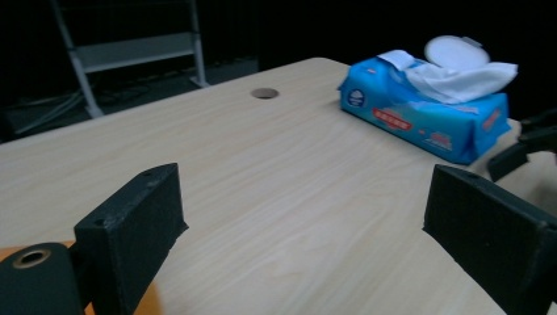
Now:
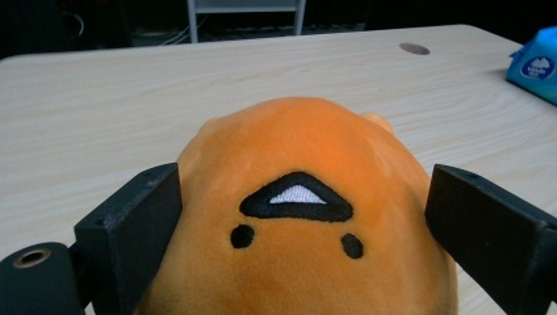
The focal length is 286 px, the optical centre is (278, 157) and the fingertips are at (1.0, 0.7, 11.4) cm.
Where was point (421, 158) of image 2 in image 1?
[258, 211]
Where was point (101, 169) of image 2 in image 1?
out of view
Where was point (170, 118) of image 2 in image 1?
out of view
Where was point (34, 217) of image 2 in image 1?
out of view
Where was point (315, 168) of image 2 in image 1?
out of view
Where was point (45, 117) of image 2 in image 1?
out of view
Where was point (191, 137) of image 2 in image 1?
out of view
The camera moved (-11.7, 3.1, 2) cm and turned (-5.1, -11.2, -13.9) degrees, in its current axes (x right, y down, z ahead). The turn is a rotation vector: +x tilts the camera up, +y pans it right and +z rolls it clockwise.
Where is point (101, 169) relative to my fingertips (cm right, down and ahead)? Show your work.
Match in image 1: out of view, so can't triangulate
Depth: about 21.2 cm
Right of the camera = (x - centre x) * depth / focal length = (101 - 278) * 21.2 / 286 = -13.1 cm
Down from the camera = (y - centre y) * depth / focal length = (169 - 157) * 21.2 / 286 = 0.9 cm
Offset = (right, down, depth) - fingertips = (-13.1, 0.9, 21.2) - (1.0, 0.7, 11.4) = (-14.1, 0.2, 9.8) cm
Would the fingertips close on that exact spot? no
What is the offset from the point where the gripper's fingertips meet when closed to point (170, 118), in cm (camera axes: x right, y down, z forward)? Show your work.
Match in image 1: out of view, so can't triangulate
Depth: about 26.6 cm
Right of the camera = (x - centre x) * depth / focal length = (170 - 278) * 26.6 / 286 = -10.0 cm
Down from the camera = (y - centre y) * depth / focal length = (118 - 157) * 26.6 / 286 = -3.6 cm
Offset = (right, down, depth) - fingertips = (-10.0, -3.6, 26.6) - (1.0, 0.7, 11.4) = (-11.0, -4.3, 15.2) cm
Would the fingertips close on that exact spot? no
